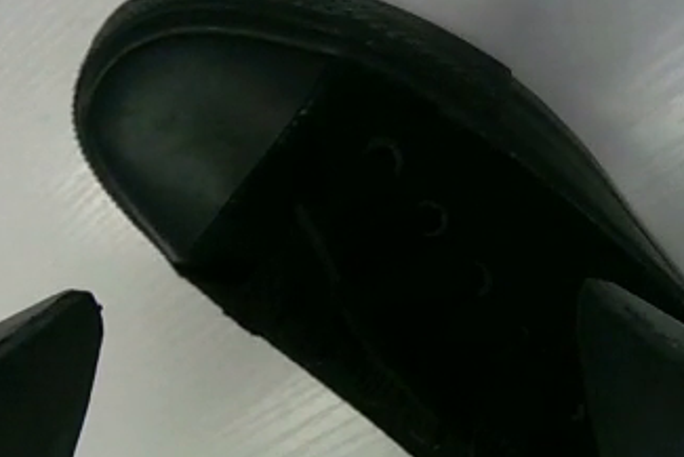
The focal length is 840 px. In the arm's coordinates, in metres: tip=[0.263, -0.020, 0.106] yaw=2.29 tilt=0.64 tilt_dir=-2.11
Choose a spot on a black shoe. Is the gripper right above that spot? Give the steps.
Black shoe: pixel (329, 161)
Going straight down, the gripper lands at: (378, 243)
Gap right in the picture: about -0.011 m
Gap up in the picture: about 0.018 m
Picture right, in the arm's axes = (cos(yaw), sin(yaw)) = (cos(2.29), sin(2.29)) = (-0.659, 0.752)
Picture up, in the arm's axes = (-sin(yaw), cos(yaw)) = (-0.752, -0.659)
Move = gap right * picture right + gap up * picture up = -0.011 * (-0.659, 0.752) + 0.018 * (-0.752, -0.659) = (-0.006, -0.020) m
Goal = tip + move = (0.263, -0.020) + (-0.006, -0.020) = (0.257, -0.040) m
Length of the move = sqrt((-0.006)^2 + (-0.020)^2) = 0.021 m
Lined up (within 0.02 m)? 0.021 >= 0.02, so no
